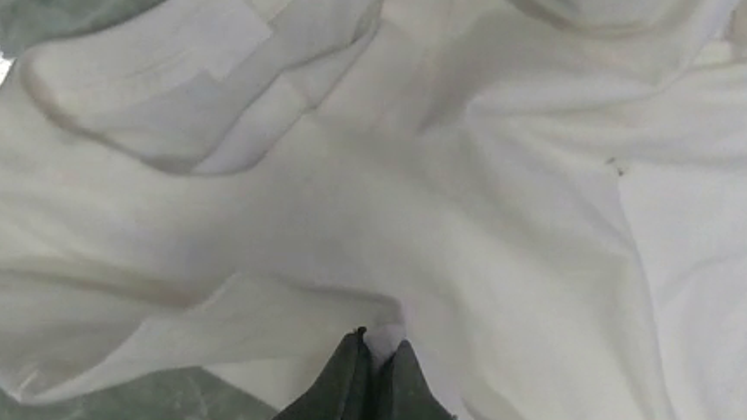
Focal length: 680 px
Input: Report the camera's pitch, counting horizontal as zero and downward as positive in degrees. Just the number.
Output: 67
